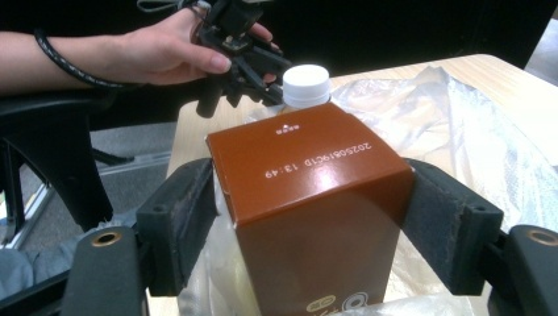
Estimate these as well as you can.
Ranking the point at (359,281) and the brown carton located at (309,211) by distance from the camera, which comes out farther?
the point at (359,281)

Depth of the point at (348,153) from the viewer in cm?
8.4 centimeters

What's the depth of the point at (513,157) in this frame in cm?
15.2 centimeters

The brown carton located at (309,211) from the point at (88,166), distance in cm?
49.4 centimeters

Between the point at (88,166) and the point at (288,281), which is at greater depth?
the point at (88,166)

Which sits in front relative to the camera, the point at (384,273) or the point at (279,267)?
the point at (279,267)

